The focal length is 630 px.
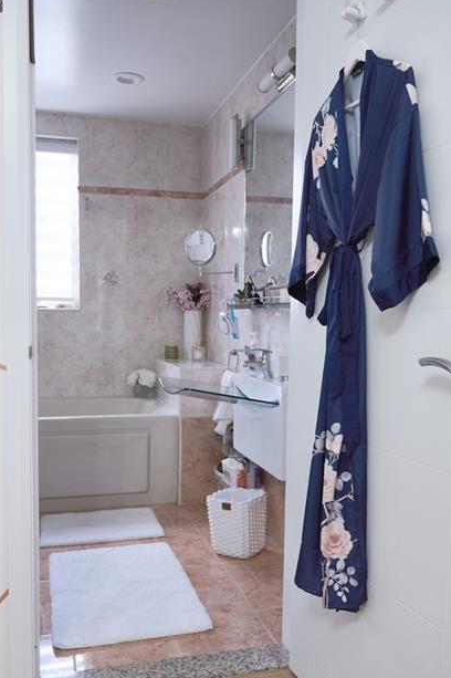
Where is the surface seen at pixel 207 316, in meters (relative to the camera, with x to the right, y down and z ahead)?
(-0.13, -0.16, 4.53)

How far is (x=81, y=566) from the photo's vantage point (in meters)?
2.81

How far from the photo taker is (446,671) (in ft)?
4.32

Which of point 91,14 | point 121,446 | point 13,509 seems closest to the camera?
point 13,509

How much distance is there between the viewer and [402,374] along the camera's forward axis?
1496mm

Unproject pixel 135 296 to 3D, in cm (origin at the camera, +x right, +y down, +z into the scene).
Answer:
(-66, -31, 461)

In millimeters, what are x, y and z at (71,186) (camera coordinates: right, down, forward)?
(-1109, -1094, 4542)

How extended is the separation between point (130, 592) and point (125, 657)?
491mm

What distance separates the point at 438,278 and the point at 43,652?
1.74m

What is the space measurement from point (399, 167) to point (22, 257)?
104 cm

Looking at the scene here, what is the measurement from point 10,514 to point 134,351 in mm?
2870

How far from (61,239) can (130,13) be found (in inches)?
75.1

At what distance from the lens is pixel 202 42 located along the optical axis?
3.26 metres

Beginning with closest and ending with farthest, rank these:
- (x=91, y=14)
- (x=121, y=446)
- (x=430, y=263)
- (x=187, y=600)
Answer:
(x=430, y=263)
(x=187, y=600)
(x=91, y=14)
(x=121, y=446)

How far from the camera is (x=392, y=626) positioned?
151 cm

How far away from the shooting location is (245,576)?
277 cm

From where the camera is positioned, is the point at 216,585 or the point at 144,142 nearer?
the point at 216,585

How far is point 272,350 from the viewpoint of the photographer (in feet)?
10.4

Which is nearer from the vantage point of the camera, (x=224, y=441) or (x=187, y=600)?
(x=187, y=600)

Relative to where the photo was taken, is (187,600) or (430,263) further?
(187,600)

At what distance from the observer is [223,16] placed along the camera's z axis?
2973 millimetres

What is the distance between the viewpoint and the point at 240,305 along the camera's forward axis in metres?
3.47

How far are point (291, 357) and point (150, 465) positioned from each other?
1927 mm
